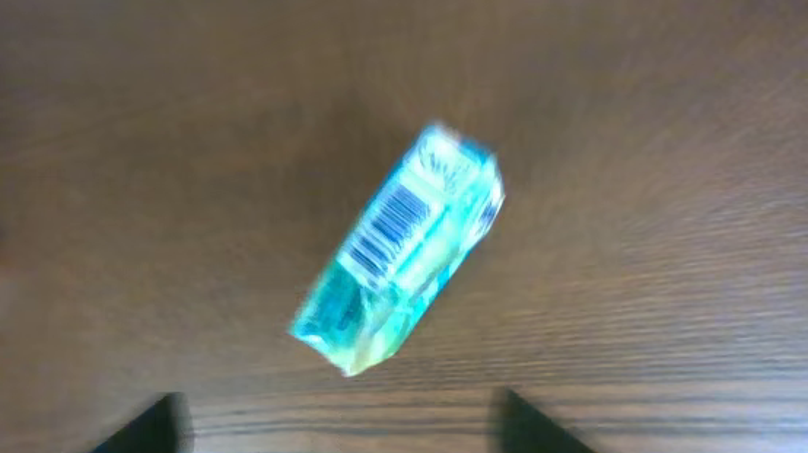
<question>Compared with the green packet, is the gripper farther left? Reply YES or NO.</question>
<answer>YES</answer>
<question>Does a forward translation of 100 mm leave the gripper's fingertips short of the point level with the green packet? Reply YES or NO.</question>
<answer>NO</answer>
